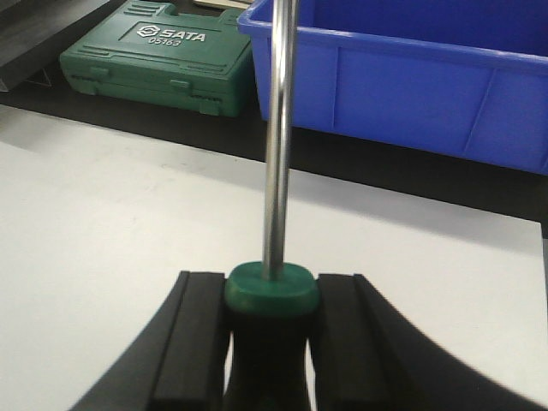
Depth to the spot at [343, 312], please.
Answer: 0.100 m
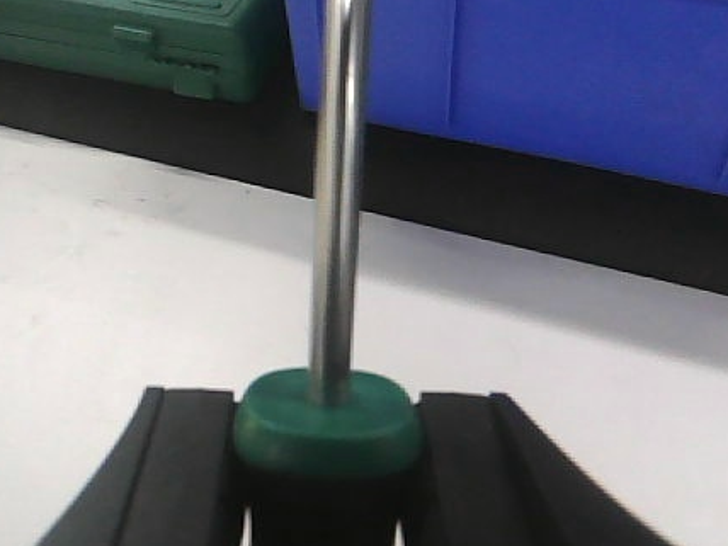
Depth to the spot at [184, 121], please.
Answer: 0.699 m
